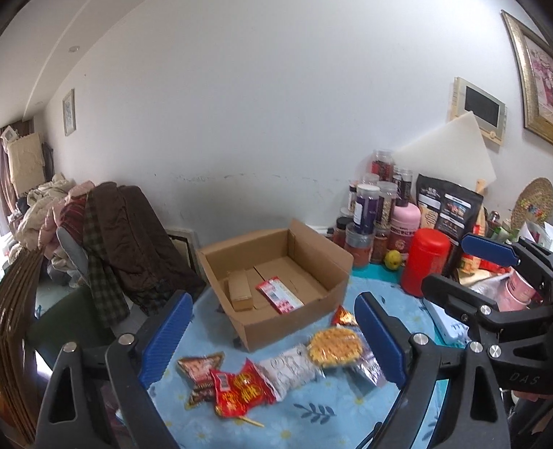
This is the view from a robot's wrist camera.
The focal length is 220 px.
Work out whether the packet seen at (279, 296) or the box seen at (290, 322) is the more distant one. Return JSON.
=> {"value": "packet"}
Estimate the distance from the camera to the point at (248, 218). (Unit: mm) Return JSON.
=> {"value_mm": 886}
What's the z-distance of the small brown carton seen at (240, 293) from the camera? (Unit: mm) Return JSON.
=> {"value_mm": 443}
